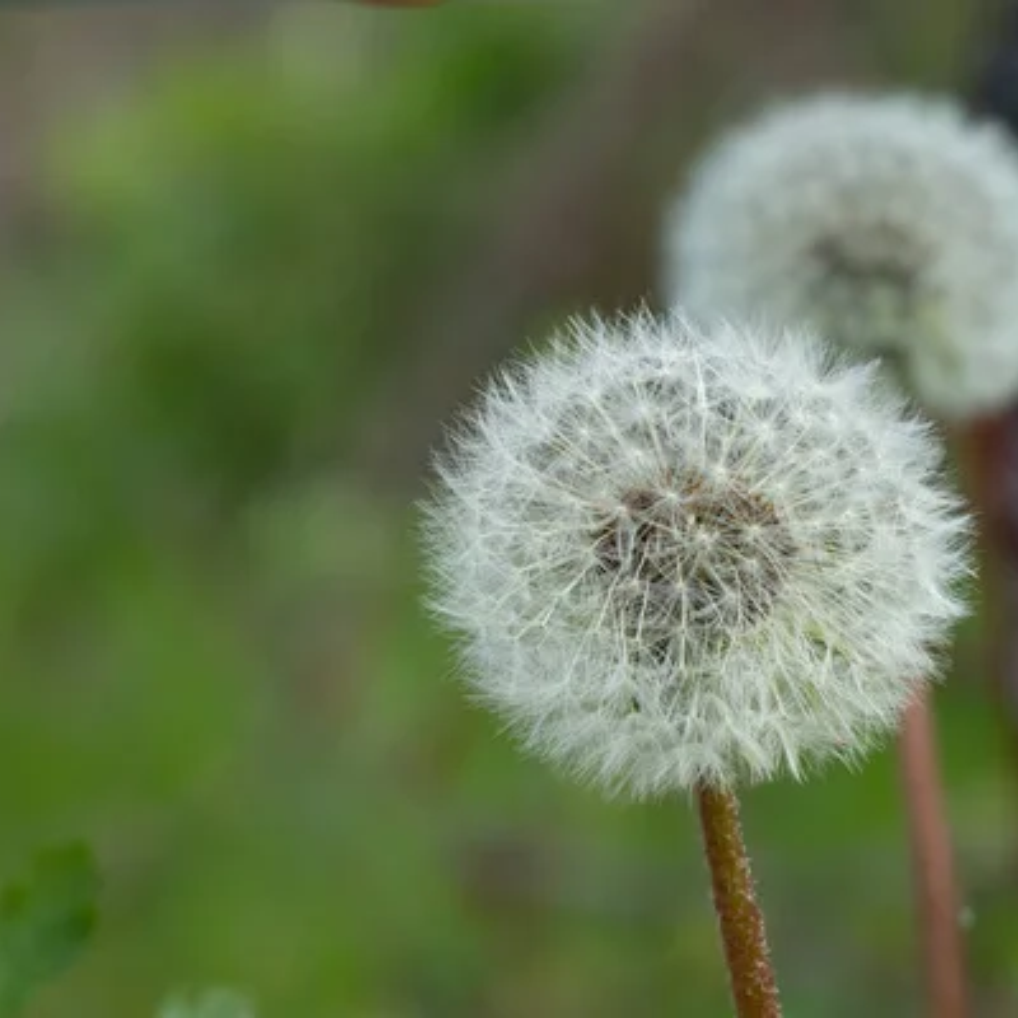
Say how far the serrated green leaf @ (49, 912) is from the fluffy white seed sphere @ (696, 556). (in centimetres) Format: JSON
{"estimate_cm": 6.5}

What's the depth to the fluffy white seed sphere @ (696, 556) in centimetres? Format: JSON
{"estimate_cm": 24.5}

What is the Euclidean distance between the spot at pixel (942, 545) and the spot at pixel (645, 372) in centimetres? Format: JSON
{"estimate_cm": 3.0}

